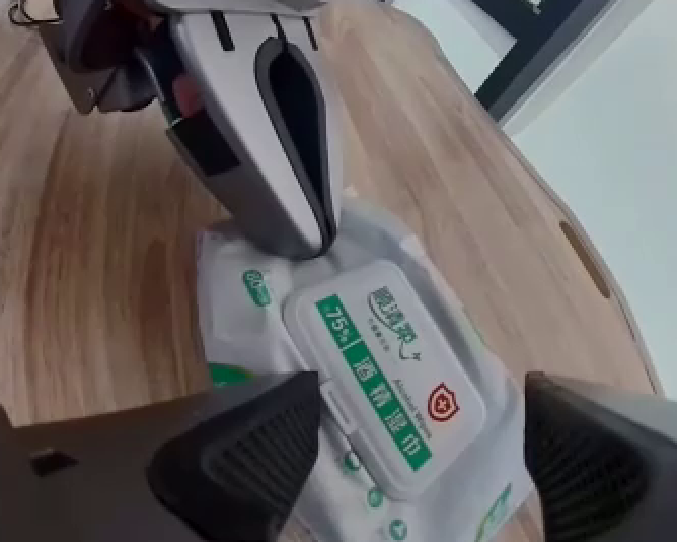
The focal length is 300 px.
How far does the camera sit from the surface at (264,25)?
(a) 9.9 centimeters (b) 3.2 centimeters (c) 5.6 centimeters
Answer:
a
Compute the depth of the surface at (343,301) in camera coordinates.
(a) 13.7 centimeters (b) 19.4 centimeters (c) 27.4 centimeters (d) 9.7 centimeters
Answer:
a
Depth-wise, the surface at (221,427) or the wet wipes pack at pixel (369,413): which comes first?
(a) the wet wipes pack at pixel (369,413) (b) the surface at (221,427)
Answer:
b
Now find how far the wet wipes pack at pixel (369,413) is from the surface at (515,68).
(a) 56.0 centimeters (b) 195.8 centimeters (c) 85.0 centimeters (d) 129.0 centimeters
Answer:
c
Work out whether the surface at (515,68) or the surface at (394,486) is the more distant one.
(a) the surface at (515,68) (b) the surface at (394,486)
Answer:
a
which one closer to camera, the surface at (627,139) or the surface at (556,325)?
(a) the surface at (627,139) (b) the surface at (556,325)
Answer:
b
